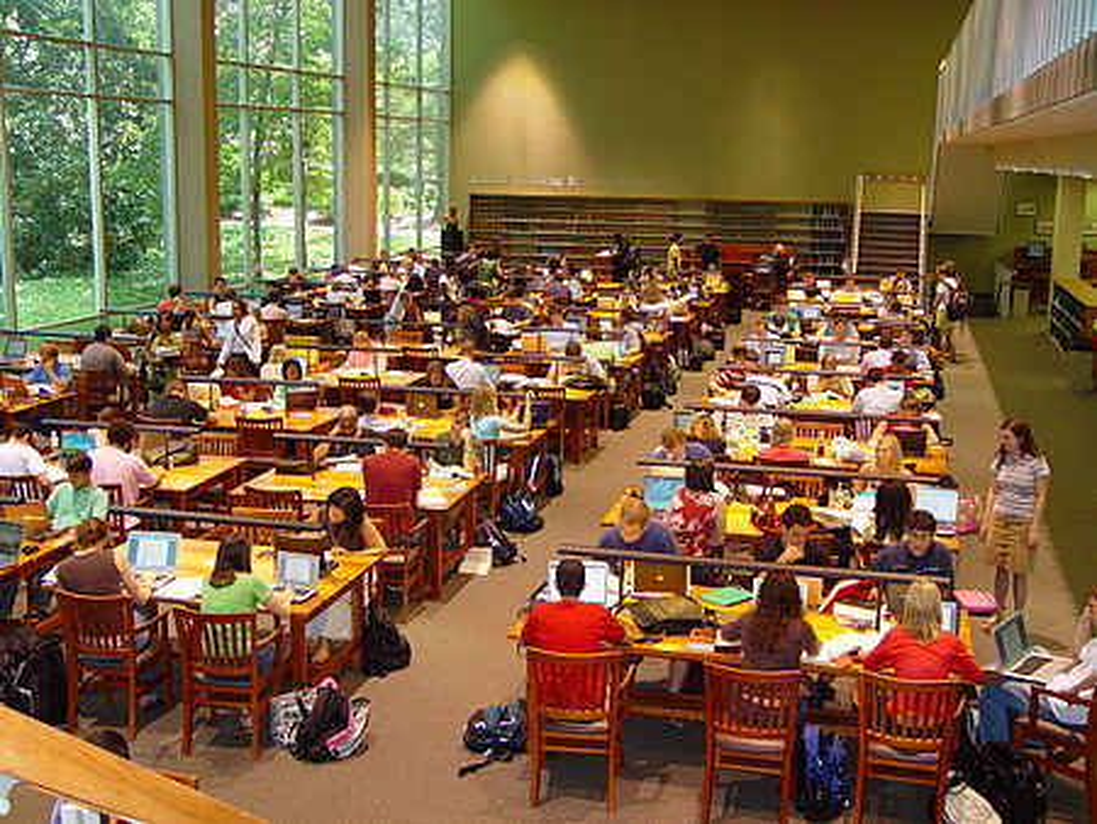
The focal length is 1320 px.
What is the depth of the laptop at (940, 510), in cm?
791.8
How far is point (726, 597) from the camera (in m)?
7.109
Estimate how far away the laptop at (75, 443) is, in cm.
960.9
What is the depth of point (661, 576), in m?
7.059
